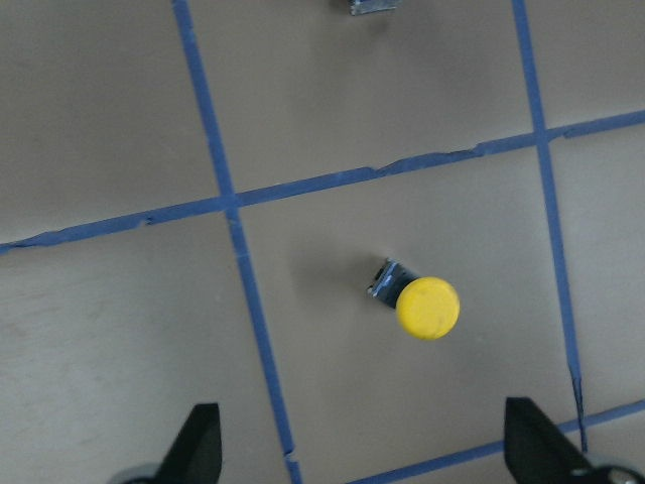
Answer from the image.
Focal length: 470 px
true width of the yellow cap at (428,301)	37 mm.
